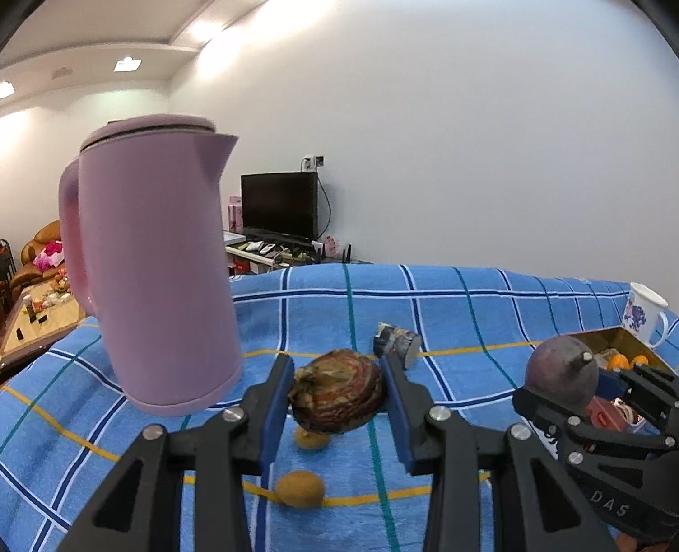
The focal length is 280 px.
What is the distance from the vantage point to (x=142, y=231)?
0.475ft

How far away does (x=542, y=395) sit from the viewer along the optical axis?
0.109m

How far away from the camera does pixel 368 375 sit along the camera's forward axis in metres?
0.102

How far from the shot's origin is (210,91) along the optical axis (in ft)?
7.598

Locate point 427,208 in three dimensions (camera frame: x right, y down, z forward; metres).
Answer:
(0.472, -0.365, 1.408)

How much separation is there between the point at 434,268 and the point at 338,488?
30.4cm

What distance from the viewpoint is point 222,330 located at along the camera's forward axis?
215 mm

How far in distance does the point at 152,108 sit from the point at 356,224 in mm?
3862

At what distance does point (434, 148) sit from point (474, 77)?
1.609ft

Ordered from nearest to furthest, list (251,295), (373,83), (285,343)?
(285,343), (251,295), (373,83)

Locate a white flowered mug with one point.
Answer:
(643, 313)

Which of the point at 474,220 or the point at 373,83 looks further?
the point at 373,83

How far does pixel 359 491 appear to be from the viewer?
0.448 feet

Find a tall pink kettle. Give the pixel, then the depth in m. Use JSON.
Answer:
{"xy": [155, 264], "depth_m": 0.156}

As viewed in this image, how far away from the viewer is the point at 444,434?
0.065 m

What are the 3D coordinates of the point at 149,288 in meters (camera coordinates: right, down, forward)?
(-0.130, 0.007, 0.157)

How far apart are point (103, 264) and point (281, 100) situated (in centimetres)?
215.6

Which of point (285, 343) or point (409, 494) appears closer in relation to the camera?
point (409, 494)

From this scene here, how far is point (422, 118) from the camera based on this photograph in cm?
128.0

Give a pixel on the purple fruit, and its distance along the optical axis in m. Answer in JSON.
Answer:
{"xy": [559, 372], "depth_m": 0.107}
